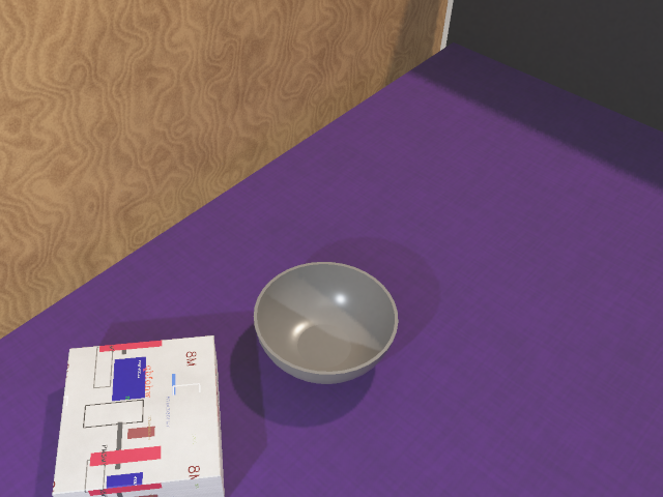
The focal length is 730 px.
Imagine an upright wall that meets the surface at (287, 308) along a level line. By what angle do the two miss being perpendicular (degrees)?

50°

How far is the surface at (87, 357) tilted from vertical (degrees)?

90°

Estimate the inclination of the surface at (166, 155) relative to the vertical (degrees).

0°

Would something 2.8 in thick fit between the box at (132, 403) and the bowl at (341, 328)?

nope

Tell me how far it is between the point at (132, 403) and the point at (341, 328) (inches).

8.7 in

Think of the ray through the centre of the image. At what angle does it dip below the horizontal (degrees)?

46°

